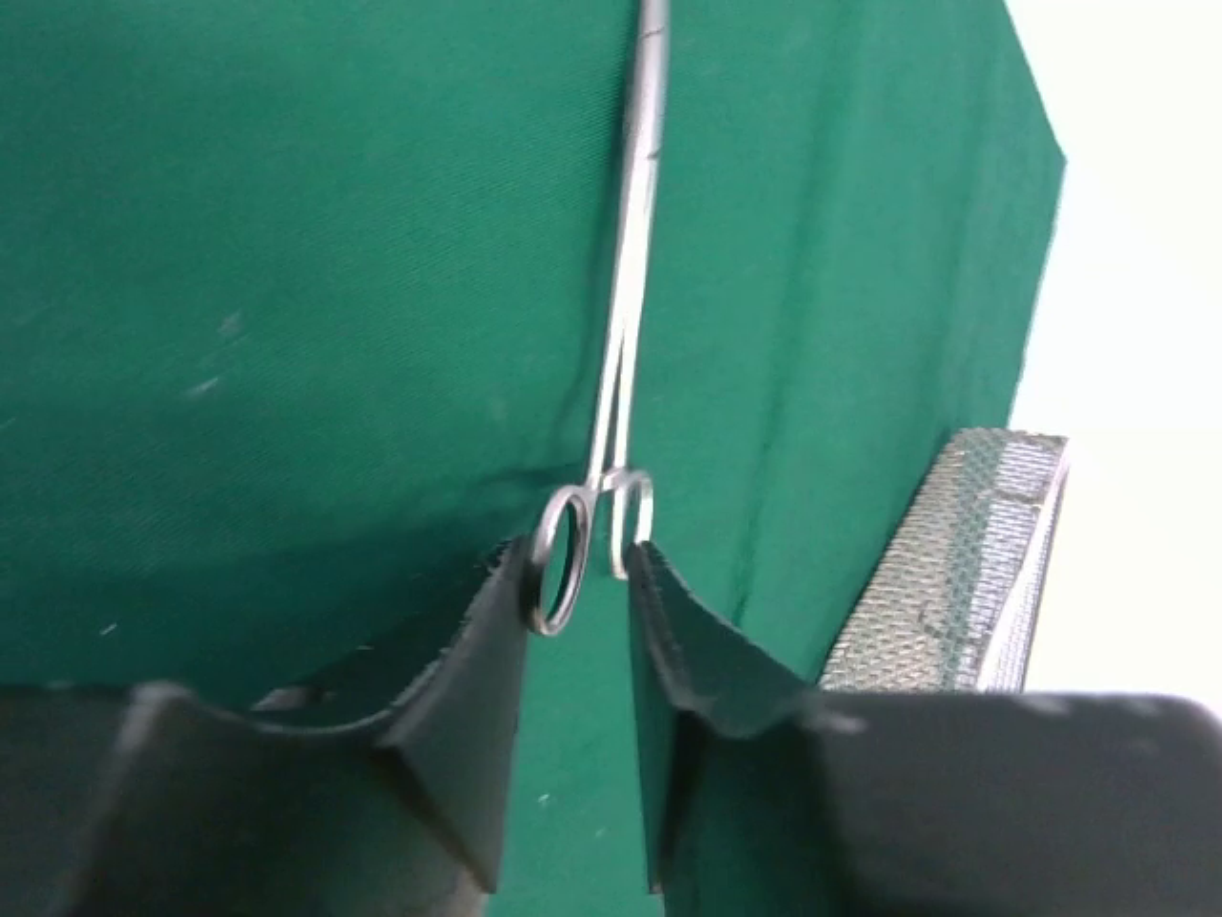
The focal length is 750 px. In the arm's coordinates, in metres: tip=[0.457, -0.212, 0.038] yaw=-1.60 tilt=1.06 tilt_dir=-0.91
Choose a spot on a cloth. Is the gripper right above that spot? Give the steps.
Cloth: pixel (308, 234)
Spot straight below the gripper: (554, 545)
Error right in the picture ≈ -0.045 m
Error up in the picture ≈ 0.061 m
Picture right, in the arm's axes = (cos(yaw), sin(yaw)) = (cos(-1.60), sin(-1.60)) = (-0.029, -1.000)
Picture up, in the arm's axes = (-sin(yaw), cos(yaw)) = (1.000, -0.029)
Move = error right * picture right + error up * picture up = -0.045 * (-0.029, -1.000) + 0.061 * (1.000, -0.029) = (0.062, 0.043) m
New position = tip + move = (0.457, -0.212) + (0.062, 0.043) = (0.519, -0.169) m
Length of the move = sqrt(0.062^2 + 0.043^2) = 0.075 m
Lined up (within 0.02 m)? 0.075 >= 0.02, so no
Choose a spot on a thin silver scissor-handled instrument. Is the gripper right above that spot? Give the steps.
Thin silver scissor-handled instrument: pixel (613, 478)
Spot straight below the gripper: (554, 545)
Error right in the picture ≈ 0.029 m
Error up in the picture ≈ 0.006 m
Picture right, in the arm's axes = (cos(yaw), sin(yaw)) = (cos(-1.60), sin(-1.60)) = (-0.029, -1.000)
Picture up, in the arm's axes = (-sin(yaw), cos(yaw)) = (1.000, -0.029)
Move = error right * picture right + error up * picture up = 0.029 * (-0.029, -1.000) + 0.006 * (1.000, -0.029) = (0.005, -0.029) m
New position = tip + move = (0.457, -0.212) + (0.005, -0.029) = (0.462, -0.241) m
Length of the move = sqrt(0.005^2 + (-0.029)^2) = 0.029 m
Lined up (within 0.02 m)? 0.029 >= 0.02, so no
